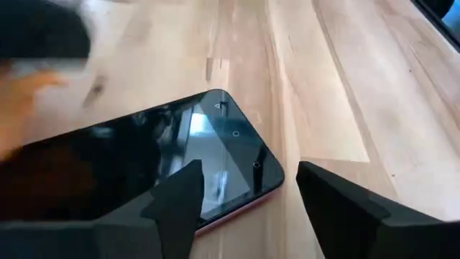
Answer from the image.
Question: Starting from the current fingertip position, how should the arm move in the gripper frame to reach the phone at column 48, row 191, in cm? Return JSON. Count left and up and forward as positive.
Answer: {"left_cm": 10.5, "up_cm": -1.4, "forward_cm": 0.5}

